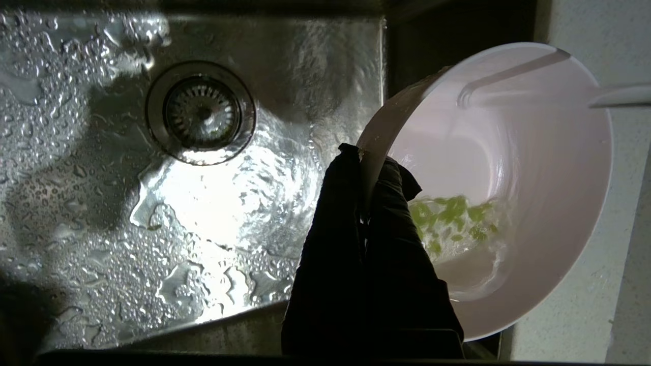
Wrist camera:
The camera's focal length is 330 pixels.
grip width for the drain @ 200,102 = 11 cm
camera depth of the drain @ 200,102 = 37 cm
